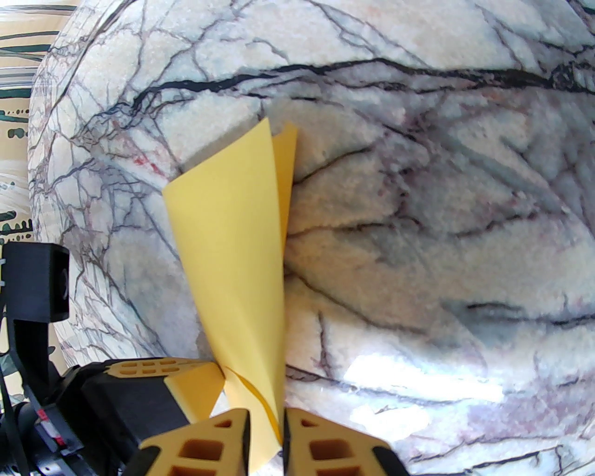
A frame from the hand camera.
find the forward offset of the paper located at (232, 260) from the fingertips along the tool axis
Give it in cm.
6.0 cm
How far must the arm move sideways so the gripper is aligned with the paper located at (232, 260) in cm?
Left: 1.8 cm
Going by the picture from the wrist, should the gripper shift up or shift down to point at the paper located at (232, 260)?
Up
